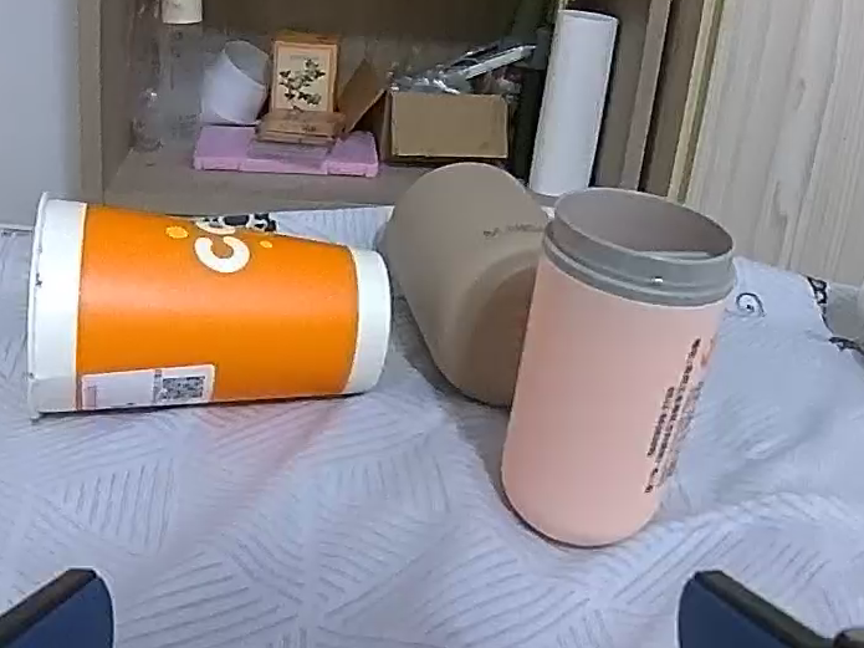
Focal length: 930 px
After rotating the frame by 180°, which direction from the pink tumbler at (633,277), left or right, would you look to find the beige cup at (460,244)?

right

In image pixel coordinates, with x growing rightward, does the pink tumbler at (633,277) have a smaller x value than the orange cup at (149,311)?

no

If a divider is placed between the beige cup at (460,244) and the orange cup at (149,311), on which side of it in the image does the orange cup at (149,311) end up, left or right?

left

